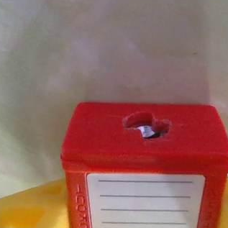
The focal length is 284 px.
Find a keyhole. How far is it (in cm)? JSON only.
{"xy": [146, 124], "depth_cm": 7.5}
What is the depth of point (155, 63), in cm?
7.2
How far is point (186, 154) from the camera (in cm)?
6.2
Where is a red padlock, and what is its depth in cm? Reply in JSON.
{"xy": [146, 192], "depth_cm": 6.6}
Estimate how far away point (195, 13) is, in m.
0.066
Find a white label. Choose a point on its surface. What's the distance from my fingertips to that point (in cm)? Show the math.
Where the fingertips would meet: pixel (143, 172), depth ~ 9.5 cm
White label: pixel (146, 221), depth ~ 7.0 cm
Forward = object depth - fingertip depth = 7.0 - 9.5 = -2.5 cm
Right of the fingertips ~ 0.0 cm
Down from the fingertips ~ 0.5 cm
Straight-line distance = sqrt(forward**2 + right**2 + down**2) = sqrt((-2.5)**2 + 0.0**2 + 0.5**2) = 2.5 cm
